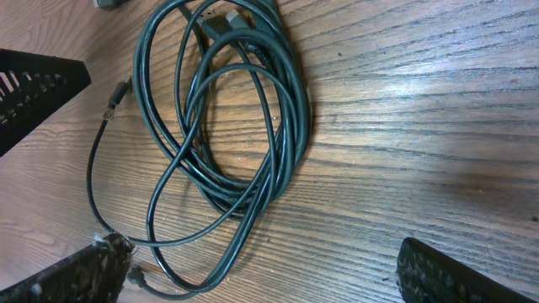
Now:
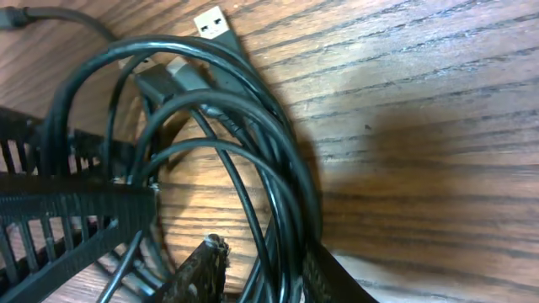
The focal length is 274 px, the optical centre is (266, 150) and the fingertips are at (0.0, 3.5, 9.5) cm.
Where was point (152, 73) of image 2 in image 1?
[214, 21]
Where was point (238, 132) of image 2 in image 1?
[266, 62]
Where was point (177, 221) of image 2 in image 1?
[216, 133]
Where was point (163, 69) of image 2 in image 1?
[223, 18]
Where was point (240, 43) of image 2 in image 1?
[275, 2]
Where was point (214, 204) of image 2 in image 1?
[240, 117]
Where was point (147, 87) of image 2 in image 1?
[210, 29]
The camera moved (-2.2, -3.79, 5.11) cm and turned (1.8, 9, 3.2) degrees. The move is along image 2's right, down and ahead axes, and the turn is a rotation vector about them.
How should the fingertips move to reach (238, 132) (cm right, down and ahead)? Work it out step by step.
Same point in image 1: (266, 62)
Lens distortion: small
Without the rotation = (266, 62) rotated by (-1.8, -9, -3.2) degrees = (218, 72)
Disparity in y = 72 - 132 = -60 px
Pixels from centre = 72 - 150 = -78 px
Depth = (focal length × move down - pixels from centre × move ahead) / disparity = (274 × (-3.79) - (-78) × 5.11) / (-60) = (-1038.46 - (-398.58)) / (-60) = -639.88 / (-60) = 10.7 cm
Right of the camera = (x - centre x) × depth / focal length = (238 - 266) × 10.7 / 274 = -1.1 cm
Down from the camera = (y - centre y) × depth / focal length = (132 - 150) × 10.7 / 274 = -0.7 cm
Offset = (right, down, depth) - fingertips = (-1.1, -0.7, 10.7) - (0.0, 3.5, 9.5) = (-1.1, -4.2, 1.2) cm
Between the fingers? no
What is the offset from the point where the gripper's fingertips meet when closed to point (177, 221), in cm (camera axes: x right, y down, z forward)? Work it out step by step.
Same point in image 1: (216, 133)
Lens distortion: small
Without the rotation = (216, 133) rotated by (-1.8, -9, -3.2) degrees = (169, 145)
Disparity in y = 145 - 221 = -76 px
Pixels from centre = 145 - 150 = -5 px
Depth = (focal length × move down - pixels from centre × move ahead) / disparity = (274 × (-3.79) - (-5) × 5.11) / (-76) = (-1038.46 - (-25.55)) / (-76) = -1012.91 / (-76) = 13.3 cm
Right of the camera = (x - centre x) × depth / focal length = (177 - 266) × 13.3 / 274 = -4.3 cm
Down from the camera = (y - centre y) × depth / focal length = (221 - 150) × 13.3 / 274 = 3.4 cm
Offset = (right, down, depth) - fingertips = (-4.3, 3.4, 13.3) - (0.0, 3.5, 9.5) = (-4.3, -0.1, 3.8) cm
Between the fingers? no
